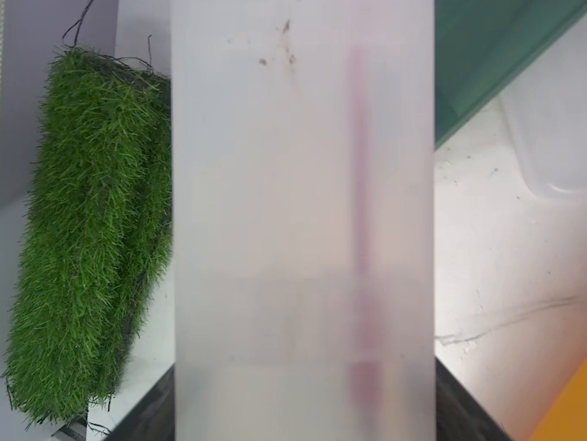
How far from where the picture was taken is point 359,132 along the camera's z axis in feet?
0.216

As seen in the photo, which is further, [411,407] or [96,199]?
[96,199]

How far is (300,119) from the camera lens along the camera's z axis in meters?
0.067

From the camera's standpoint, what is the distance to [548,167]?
18.7 centimetres

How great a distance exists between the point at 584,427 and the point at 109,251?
35.8 cm

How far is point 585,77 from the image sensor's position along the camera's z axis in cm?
17.4

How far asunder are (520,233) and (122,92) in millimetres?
320

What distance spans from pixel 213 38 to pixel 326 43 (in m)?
0.027

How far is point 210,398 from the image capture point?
0.067 metres

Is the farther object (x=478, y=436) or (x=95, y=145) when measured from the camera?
(x=95, y=145)

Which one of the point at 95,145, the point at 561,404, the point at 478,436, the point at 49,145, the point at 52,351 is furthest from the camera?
the point at 52,351

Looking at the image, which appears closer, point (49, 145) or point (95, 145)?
point (95, 145)

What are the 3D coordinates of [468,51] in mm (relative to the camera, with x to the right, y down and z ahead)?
(104, -94, 160)

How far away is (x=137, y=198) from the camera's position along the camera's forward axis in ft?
0.946

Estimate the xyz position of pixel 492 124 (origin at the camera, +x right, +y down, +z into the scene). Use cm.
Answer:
(14.4, -6.5, 19.8)

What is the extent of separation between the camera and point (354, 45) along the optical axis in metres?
0.066

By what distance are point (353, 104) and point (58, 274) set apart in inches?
12.48

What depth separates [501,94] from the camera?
7.61 inches

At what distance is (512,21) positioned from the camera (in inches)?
5.97

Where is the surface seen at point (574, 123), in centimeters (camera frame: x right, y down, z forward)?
(18.9, -6.1, 17.9)

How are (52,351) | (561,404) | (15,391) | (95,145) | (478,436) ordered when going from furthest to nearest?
(15,391) → (52,351) → (95,145) → (561,404) → (478,436)

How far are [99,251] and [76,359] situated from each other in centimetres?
11.0

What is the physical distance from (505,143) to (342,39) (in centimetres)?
19.1
